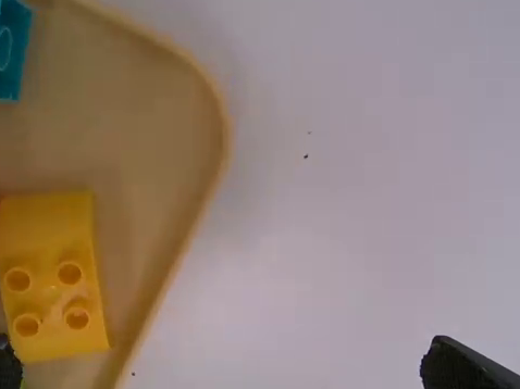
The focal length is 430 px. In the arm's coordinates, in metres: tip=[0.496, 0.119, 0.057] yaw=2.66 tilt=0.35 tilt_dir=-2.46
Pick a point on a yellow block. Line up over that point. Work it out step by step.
Yellow block: pixel (50, 279)
Where the gripper would land: (191, 267)
Offset right in the image ~ -0.049 m
Offset up in the image ~ 0.005 m (as if seen from straight overhead; perspective puts the point's pixel below the landing spot)
Image right, in the arm's axes = (cos(yaw), sin(yaw)) = (cos(2.66), sin(2.66)) = (-0.886, 0.463)
Image up, in the arm's axes = (-sin(yaw), cos(yaw)) = (-0.463, -0.886)
Move = offset right * image right + offset up * image up = -0.049 * (-0.886, 0.463) + 0.005 * (-0.463, -0.886) = (0.041, -0.027) m
New position = tip + move = (0.496, 0.119) + (0.041, -0.027) = (0.537, 0.092) m
Length of the move = sqrt(0.041**2 + (-0.027)**2) = 0.049 m
Already lined up (within 0.02 m)? 0.049 >= 0.02, so no
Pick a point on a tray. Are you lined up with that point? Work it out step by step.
Tray: pixel (144, 116)
Where the gripper would land: (191, 267)
Offset right in the image ~ -0.017 m
Offset up in the image ~ 0.059 m
Image right, in the arm's axes = (cos(yaw), sin(yaw)) = (cos(2.66), sin(2.66)) = (-0.886, 0.463)
Image up, in the arm's axes = (-sin(yaw), cos(yaw)) = (-0.463, -0.886)
Move = offset right * image right + offset up * image up = -0.017 * (-0.886, 0.463) + 0.059 * (-0.463, -0.886) = (-0.012, -0.060) m
New position = tip + move = (0.496, 0.119) + (-0.012, -0.060) = (0.484, 0.059) m
Length of the move = sqrt((-0.012)**2 + (-0.060)**2) = 0.061 m
Lined up (within 0.02 m)? 0.061 >= 0.02, so no
